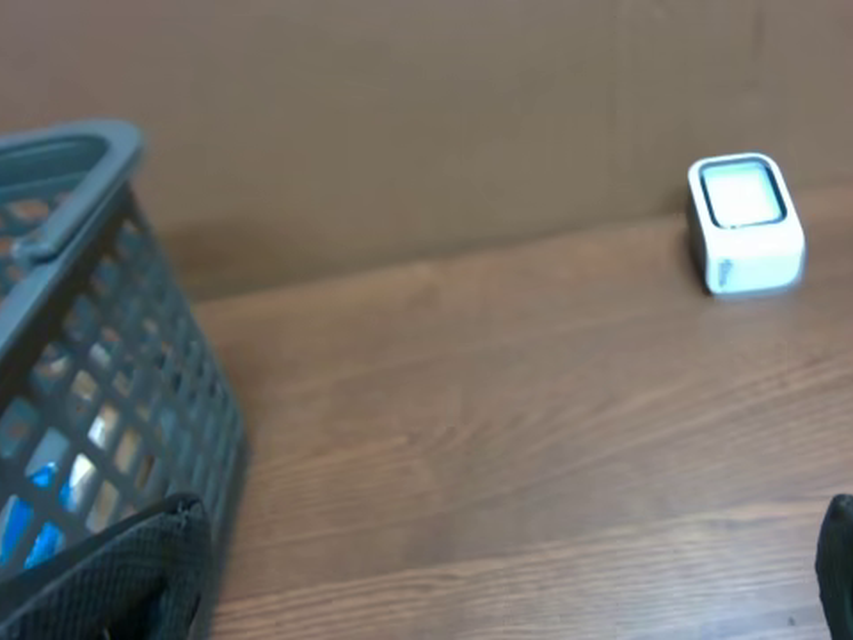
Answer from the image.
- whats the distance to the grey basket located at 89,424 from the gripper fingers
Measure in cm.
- 28.9 centimeters
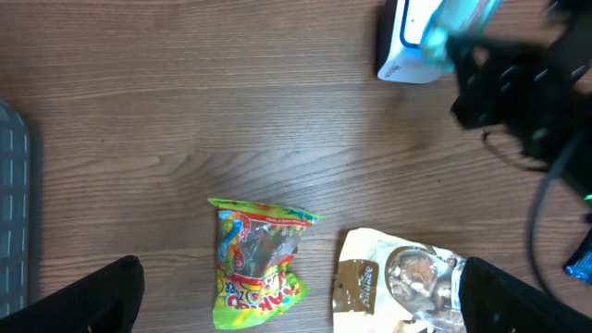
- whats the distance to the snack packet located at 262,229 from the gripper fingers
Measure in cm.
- 28.1 centimeters
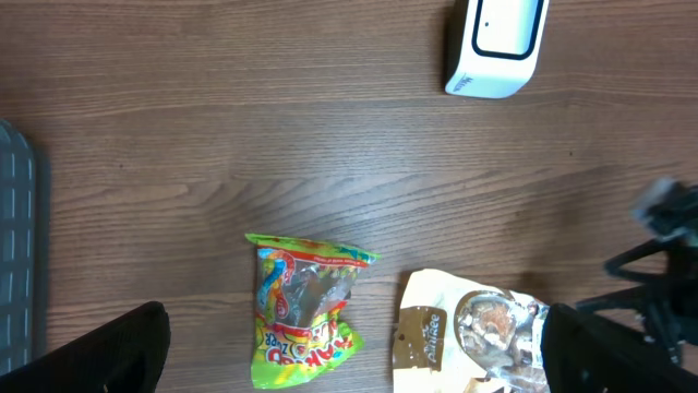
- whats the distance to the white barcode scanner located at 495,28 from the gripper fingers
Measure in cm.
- 38.6 centimeters
